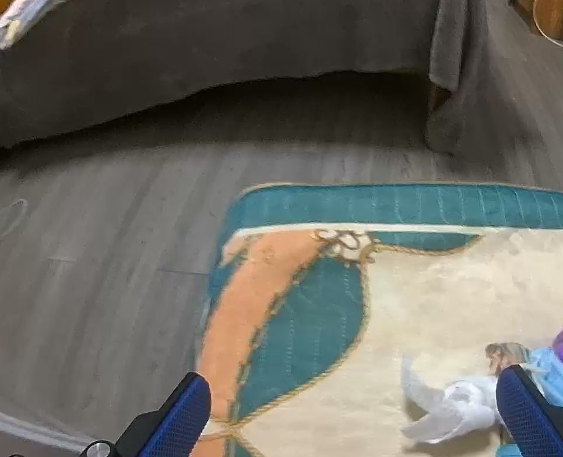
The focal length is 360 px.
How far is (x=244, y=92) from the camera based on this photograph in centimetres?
94.8

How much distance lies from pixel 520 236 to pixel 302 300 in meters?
0.194

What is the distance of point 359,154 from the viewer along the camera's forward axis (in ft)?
2.321

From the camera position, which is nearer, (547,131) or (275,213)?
(275,213)

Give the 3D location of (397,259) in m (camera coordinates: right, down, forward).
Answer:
(0.091, 0.024, 0.271)

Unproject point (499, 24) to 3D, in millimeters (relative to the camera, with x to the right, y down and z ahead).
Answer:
(848, -911, 1136)

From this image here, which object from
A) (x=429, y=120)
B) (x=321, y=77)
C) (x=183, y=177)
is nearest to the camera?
(x=429, y=120)

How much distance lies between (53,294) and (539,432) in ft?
2.723

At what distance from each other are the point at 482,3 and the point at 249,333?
2.062 feet

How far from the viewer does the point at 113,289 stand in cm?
62.9

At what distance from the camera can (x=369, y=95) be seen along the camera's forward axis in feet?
2.754

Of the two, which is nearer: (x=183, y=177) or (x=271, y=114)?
(x=183, y=177)

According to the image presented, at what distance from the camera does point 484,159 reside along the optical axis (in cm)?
64.4

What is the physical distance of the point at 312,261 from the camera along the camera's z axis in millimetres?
284

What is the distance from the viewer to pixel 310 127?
79.2 cm

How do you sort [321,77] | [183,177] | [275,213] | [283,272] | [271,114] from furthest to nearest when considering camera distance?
[321,77] → [271,114] → [183,177] → [275,213] → [283,272]

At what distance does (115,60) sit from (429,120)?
75.3cm

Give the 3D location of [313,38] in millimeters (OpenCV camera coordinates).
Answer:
(44, -365, 619)

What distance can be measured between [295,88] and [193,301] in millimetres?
623

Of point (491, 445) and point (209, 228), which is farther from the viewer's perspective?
point (209, 228)

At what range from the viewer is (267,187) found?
1.168 ft

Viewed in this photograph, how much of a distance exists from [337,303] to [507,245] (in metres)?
0.152

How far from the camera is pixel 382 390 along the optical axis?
8.53 inches
